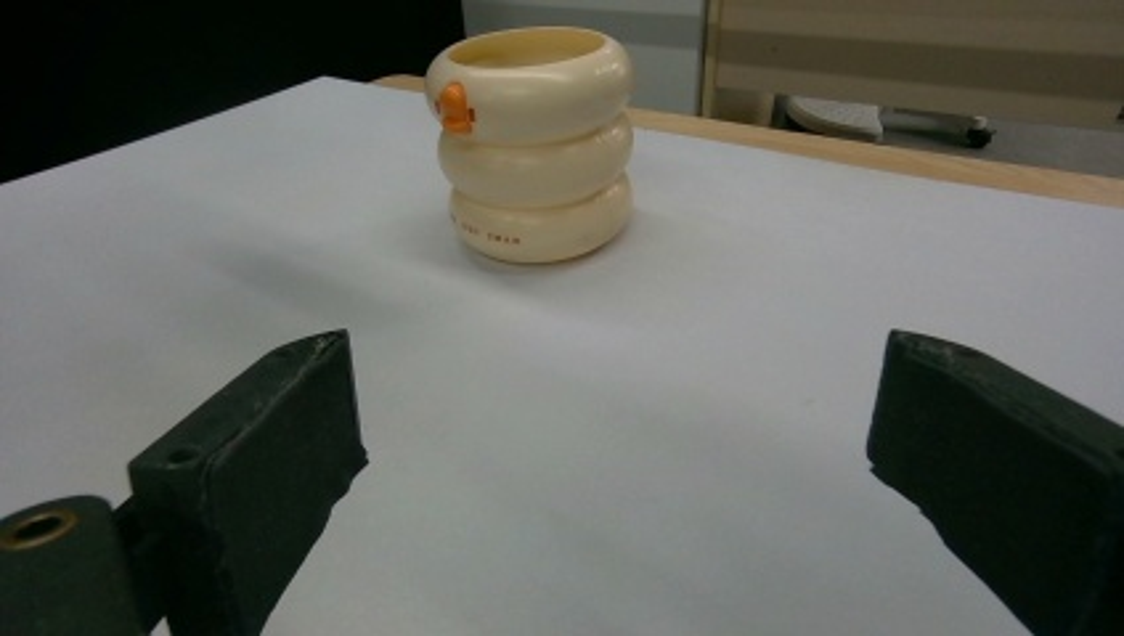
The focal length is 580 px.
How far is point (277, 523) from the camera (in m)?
0.069
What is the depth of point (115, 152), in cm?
49.6
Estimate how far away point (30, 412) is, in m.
0.244
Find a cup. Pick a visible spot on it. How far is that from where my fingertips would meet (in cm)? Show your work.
Where the fingertips would meet: pixel (606, 351), depth ≈ 11.2 cm
Cup: pixel (534, 147), depth ≈ 26.6 cm
Forward = object depth - fingertip depth = 26.6 - 11.2 = 15.4 cm
Right of the fingertips ≈ -2.1 cm
Down from the fingertips ≈ -8.5 cm
Distance = sqrt(forward^2 + right^2 + down^2) = sqrt(15.4^2 + (-2.1)^2 + (-8.5)^2) = 17.7 cm
